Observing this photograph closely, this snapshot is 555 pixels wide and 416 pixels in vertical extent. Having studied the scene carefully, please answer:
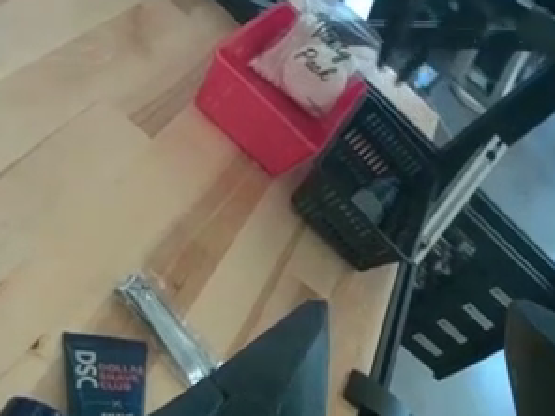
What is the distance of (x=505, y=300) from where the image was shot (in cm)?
68.5

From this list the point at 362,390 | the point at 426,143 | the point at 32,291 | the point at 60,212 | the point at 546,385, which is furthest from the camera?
the point at 426,143

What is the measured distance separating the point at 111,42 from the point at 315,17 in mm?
177

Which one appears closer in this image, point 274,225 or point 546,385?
point 546,385

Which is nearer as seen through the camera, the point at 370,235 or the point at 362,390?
the point at 362,390

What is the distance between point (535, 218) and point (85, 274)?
2903mm

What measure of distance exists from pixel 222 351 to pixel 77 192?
132mm

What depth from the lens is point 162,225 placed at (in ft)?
1.37

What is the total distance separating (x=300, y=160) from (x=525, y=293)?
1.180ft

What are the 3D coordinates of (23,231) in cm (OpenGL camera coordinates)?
(-13.8, -1.3, -35.9)

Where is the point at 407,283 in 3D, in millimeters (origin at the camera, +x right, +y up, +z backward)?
(119, -69, -543)

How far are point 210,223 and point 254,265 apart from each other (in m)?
0.04

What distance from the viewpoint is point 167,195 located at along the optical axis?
435mm

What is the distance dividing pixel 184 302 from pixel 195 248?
0.04 metres

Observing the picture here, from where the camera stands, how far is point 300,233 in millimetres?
496

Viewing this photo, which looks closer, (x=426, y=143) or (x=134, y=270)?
(x=134, y=270)

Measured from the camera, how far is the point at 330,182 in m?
0.48

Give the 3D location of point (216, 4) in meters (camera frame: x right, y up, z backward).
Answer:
(-0.056, 0.197, -0.608)

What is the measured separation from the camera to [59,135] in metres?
0.41

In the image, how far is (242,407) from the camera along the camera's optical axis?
66 millimetres

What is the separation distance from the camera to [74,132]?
420 millimetres

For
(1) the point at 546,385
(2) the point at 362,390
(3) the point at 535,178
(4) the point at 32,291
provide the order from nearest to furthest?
(1) the point at 546,385 < (4) the point at 32,291 < (2) the point at 362,390 < (3) the point at 535,178

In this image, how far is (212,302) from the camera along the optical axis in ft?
1.33
